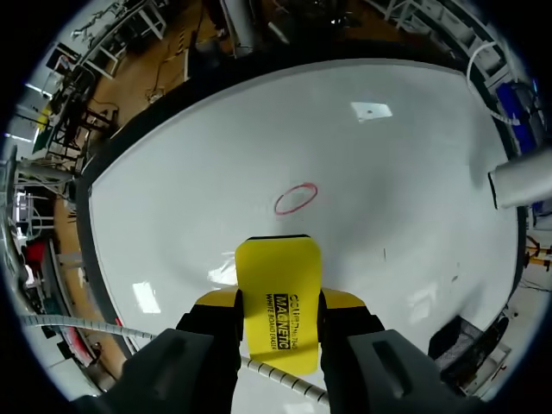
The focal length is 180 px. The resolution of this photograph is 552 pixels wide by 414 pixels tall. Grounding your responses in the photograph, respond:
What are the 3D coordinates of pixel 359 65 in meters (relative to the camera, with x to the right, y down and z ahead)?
(0.107, -0.198, 0.172)

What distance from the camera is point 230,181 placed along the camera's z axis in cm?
18.2

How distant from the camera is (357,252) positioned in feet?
0.552

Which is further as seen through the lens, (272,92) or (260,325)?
(272,92)

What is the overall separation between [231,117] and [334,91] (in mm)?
124

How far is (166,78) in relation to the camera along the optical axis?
106.7 cm

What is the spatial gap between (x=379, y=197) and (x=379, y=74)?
0.177 meters

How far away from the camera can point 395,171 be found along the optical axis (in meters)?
0.166

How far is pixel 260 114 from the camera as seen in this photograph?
0.181m

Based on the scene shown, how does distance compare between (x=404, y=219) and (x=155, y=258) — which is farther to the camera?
(x=155, y=258)

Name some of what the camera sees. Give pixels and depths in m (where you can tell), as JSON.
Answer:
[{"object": "red ring", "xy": [296, 197]}, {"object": "yellow eraser", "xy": [278, 278], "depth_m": 0.094}]

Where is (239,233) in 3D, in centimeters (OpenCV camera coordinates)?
(-4.2, 2.2, 18.0)

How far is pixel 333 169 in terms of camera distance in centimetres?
17.3

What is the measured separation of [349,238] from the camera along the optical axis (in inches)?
6.67

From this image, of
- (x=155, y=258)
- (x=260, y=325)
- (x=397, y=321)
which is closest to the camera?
(x=260, y=325)

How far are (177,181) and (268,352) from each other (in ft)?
0.644

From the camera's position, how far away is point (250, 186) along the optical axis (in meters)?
0.180

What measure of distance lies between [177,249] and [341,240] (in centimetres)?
18.3
